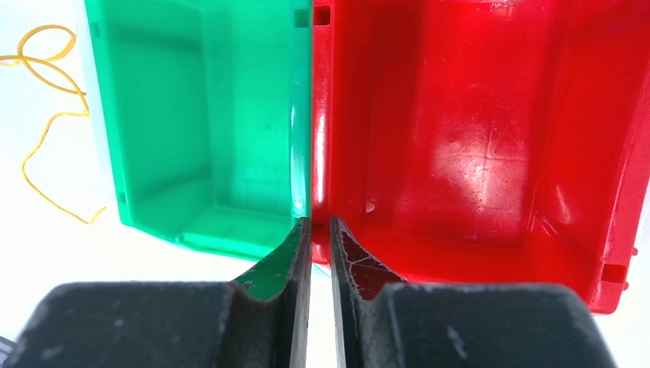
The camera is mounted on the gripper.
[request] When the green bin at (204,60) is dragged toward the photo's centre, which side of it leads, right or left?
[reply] right
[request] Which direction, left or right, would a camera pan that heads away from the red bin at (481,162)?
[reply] left
